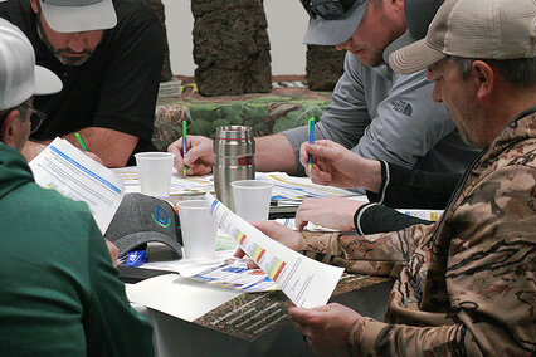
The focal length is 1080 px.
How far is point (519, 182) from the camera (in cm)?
148.5
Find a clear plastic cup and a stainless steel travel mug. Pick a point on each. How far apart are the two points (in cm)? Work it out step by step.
Clear plastic cup: at (196, 229), depth ≈ 188.0 cm
Stainless steel travel mug: at (232, 160), depth ≈ 216.3 cm
Offset in the image plane ≈ 13.1 cm
Depth offset = 216.3 − 188.0 = 28.3 cm
Distance = √(offset in the image plane² + depth offset²) = √(13.1² + 28.3²) = 31.2 cm
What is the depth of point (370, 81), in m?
2.711
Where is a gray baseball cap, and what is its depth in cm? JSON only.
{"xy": [144, 224], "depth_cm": 190.2}
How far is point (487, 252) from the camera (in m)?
1.482
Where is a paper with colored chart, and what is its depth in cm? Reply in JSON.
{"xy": [279, 260], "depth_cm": 171.4}
